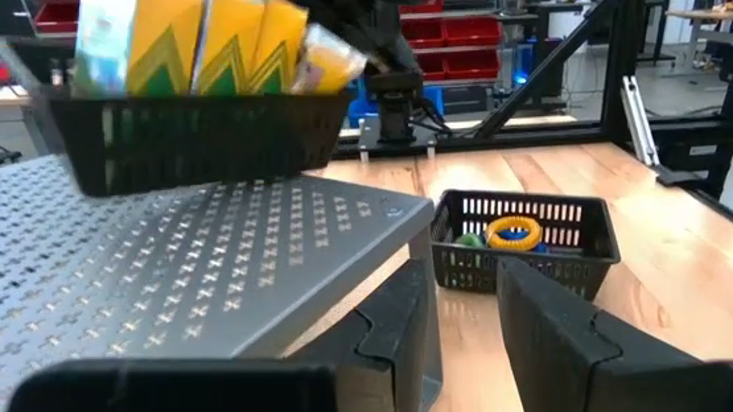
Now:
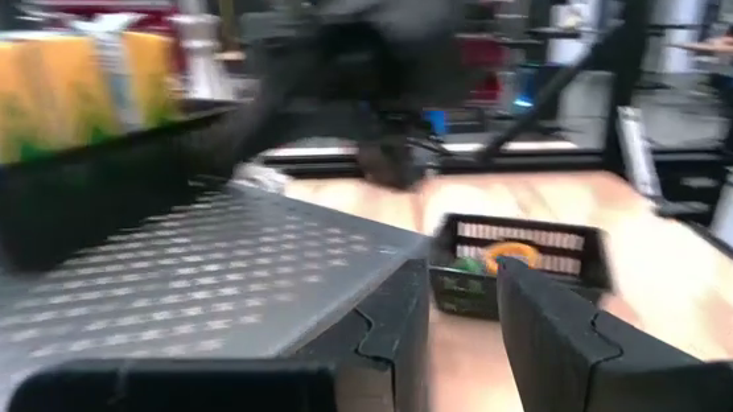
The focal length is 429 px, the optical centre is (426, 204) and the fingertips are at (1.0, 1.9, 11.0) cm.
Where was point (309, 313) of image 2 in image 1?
[317, 279]
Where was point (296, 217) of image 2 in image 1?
[303, 189]
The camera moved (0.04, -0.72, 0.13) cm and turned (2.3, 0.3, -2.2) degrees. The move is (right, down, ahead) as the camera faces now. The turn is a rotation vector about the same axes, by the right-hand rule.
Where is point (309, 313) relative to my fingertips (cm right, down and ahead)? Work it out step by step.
Same point in image 1: (317, 279)
Lens distortion: small
Corrected for the turn = (317, 279) rotated by (-2.3, -0.3, 2.2) degrees = (311, 293)
Disparity in y = 293 - 313 = -20 px
Pixels from centre = 293 - 204 = 89 px
Depth = (focal length * move down - pixels from centre * move ahead) / disparity = (429 * (-0.72) - 89 * 0.13) / (-20) = (-308.88 - 11.57) / (-20) = -320.45 / (-20) = 16.0 cm
Right of the camera = (x - centre x) * depth / focal length = (309 - 426) * 16.0 / 429 = -4.4 cm
Down from the camera = (y - centre y) * depth / focal length = (313 - 204) * 16.0 / 429 = 4.1 cm
From the fingertips = (right, down, depth) - fingertips = (-4.4, 4.1, 16.0) - (1.0, 1.9, 11.0) = (-5.4, 2.2, 5.0) cm
Is that point where the fingertips would close? no
